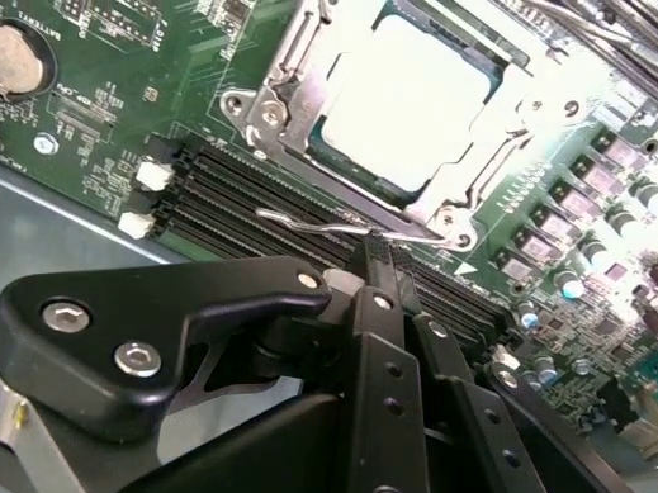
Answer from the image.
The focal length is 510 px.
How wide must the gripper open to fit around the cpu at pixel (406, 95)? Answer: 44 millimetres
Taking depth into account, what's the distance between the processor socket at pixel (318, 114) and the cpu at pixel (406, 95)? Answer: 28 millimetres
Along the viewing direction, how far away is the processor socket at pixel (318, 114)? Answer: 159 millimetres
